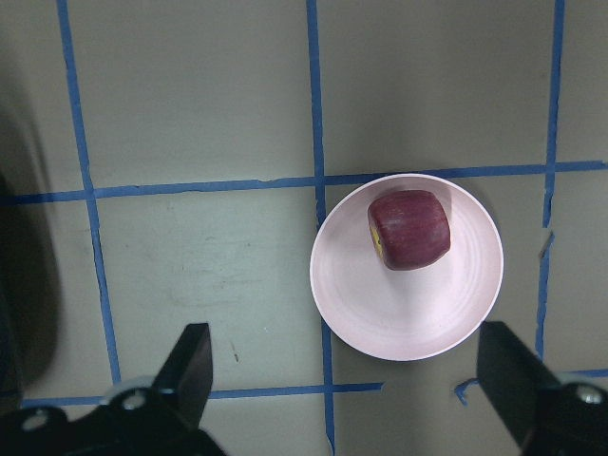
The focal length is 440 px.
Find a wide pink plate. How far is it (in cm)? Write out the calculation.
Pixel: (400, 315)
Edges: (338, 335), (475, 198)
Size in the image = √((475 - 338)² + (335 - 198)²) = 194 px
Physical size ≈ 19.6 cm
Distance = focal length · physical size / size in the image = 440 · 19.6 / 194 = 44.5 cm
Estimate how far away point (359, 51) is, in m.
0.432
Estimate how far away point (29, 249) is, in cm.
46.6
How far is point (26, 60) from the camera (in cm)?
42.9
